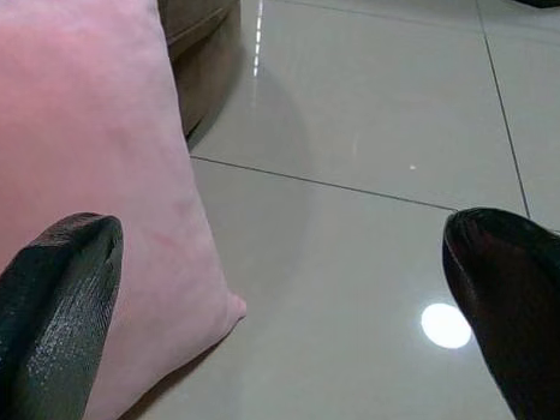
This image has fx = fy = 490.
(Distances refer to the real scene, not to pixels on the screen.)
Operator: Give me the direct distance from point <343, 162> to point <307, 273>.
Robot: They're about 22.4 centimeters apart.
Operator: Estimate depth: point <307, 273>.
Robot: Roughly 61.5 centimeters from the viewpoint.
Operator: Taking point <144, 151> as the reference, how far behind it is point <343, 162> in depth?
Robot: I'd say 39.4 centimeters.
